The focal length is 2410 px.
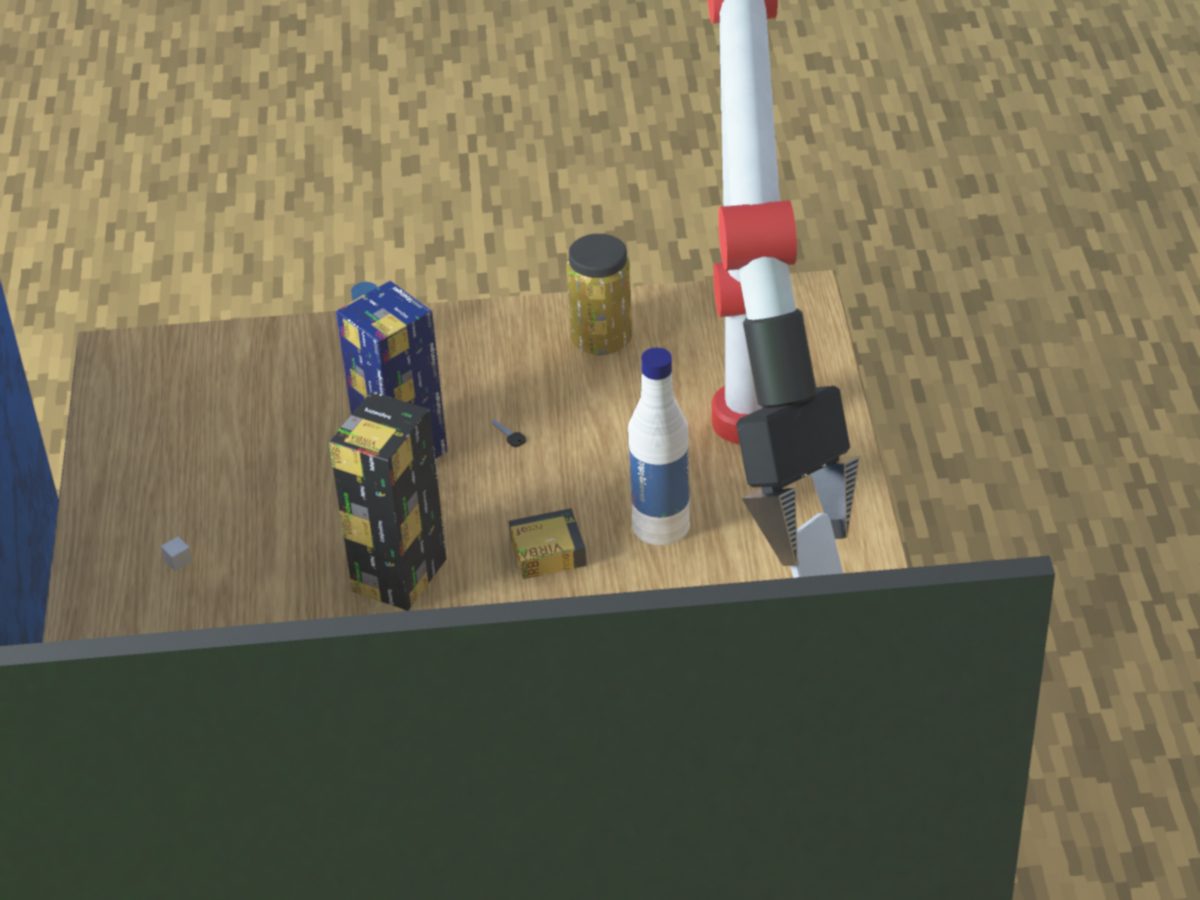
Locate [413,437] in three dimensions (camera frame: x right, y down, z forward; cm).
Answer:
(-18.0, -1.2, 233.0)

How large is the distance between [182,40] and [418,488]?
99.73 inches

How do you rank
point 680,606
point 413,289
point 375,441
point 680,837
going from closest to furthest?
1. point 680,606
2. point 680,837
3. point 375,441
4. point 413,289

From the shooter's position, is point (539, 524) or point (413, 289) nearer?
point (539, 524)

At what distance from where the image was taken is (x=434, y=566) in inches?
97.02

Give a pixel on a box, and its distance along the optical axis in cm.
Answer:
(389, 499), 233.1 cm

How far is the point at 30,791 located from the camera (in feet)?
6.237

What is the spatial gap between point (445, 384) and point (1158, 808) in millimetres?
1202

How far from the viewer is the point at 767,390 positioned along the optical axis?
210.5 cm

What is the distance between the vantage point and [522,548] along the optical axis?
2457 millimetres

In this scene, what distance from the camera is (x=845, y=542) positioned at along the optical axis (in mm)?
2485

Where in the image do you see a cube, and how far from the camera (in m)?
[176,554], 2.478 m

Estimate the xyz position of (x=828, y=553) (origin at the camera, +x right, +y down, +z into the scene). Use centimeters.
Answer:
(20.5, 9.3, 215.8)

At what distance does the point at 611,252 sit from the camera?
2.647 meters

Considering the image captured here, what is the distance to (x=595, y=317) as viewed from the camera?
2.671 meters

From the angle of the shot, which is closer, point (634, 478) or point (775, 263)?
point (775, 263)

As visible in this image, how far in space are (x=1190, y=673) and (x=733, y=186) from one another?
5.122ft

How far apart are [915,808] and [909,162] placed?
245.2 cm

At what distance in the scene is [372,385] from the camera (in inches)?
98.37
